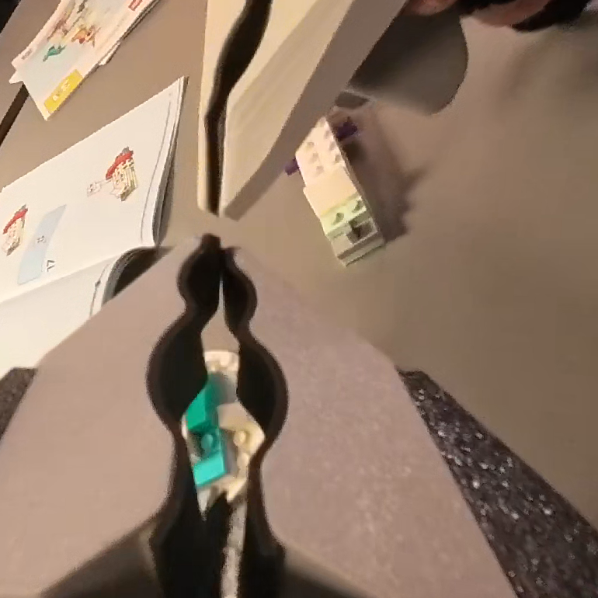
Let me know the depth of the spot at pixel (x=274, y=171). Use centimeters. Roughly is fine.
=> 15 centimeters.
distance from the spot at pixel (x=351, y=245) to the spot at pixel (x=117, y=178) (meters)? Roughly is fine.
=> 0.18 meters.
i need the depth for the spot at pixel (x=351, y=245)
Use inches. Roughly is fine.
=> 8 inches.
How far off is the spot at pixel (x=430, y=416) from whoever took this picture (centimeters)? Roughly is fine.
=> 9 centimeters.
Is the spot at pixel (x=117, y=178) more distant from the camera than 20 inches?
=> No.
